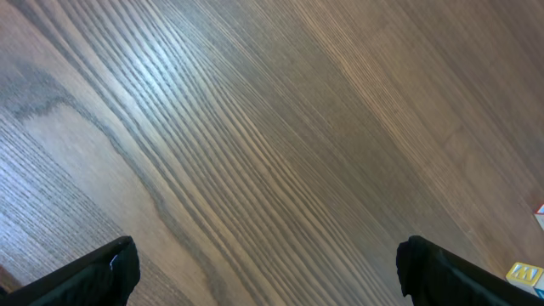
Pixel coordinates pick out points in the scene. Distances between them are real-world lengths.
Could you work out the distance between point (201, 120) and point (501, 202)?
40.1 cm.
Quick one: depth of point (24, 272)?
20.9 cm.
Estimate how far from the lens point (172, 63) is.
25.9 cm.
